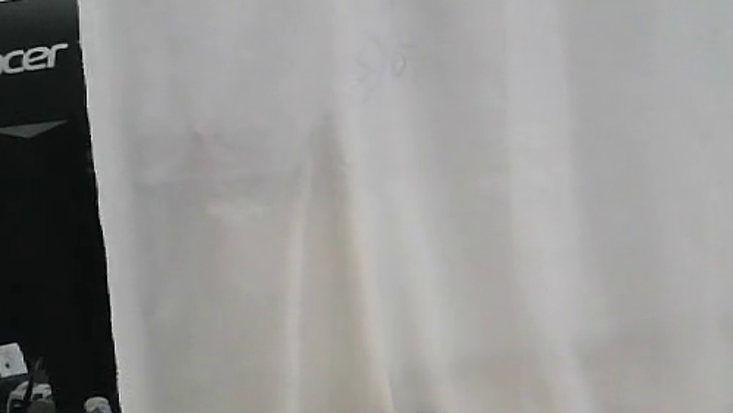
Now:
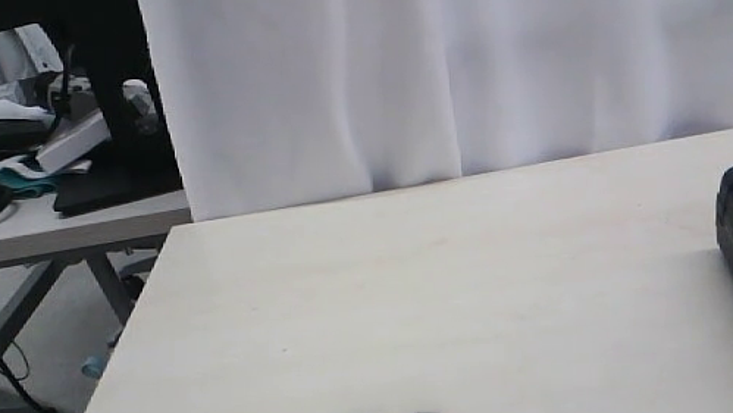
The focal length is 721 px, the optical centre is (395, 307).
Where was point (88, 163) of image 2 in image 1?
out of view
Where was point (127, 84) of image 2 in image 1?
[89, 401]
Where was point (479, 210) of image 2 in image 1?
out of view
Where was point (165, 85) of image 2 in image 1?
[127, 409]
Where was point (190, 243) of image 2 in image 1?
out of view
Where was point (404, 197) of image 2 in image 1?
out of view
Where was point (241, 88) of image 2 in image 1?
[199, 411]
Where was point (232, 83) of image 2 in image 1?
[192, 406]
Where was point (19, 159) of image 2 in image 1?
out of view
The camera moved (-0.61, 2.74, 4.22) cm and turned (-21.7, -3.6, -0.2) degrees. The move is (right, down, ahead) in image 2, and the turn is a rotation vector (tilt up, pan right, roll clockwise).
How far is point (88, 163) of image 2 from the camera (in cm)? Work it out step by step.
Match in image 1: out of view, so can't triangulate
Depth by eye ≈ 85.6 cm
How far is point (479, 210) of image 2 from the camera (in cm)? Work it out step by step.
Match in image 1: out of view, so can't triangulate
Depth by eye ≈ 61.5 cm
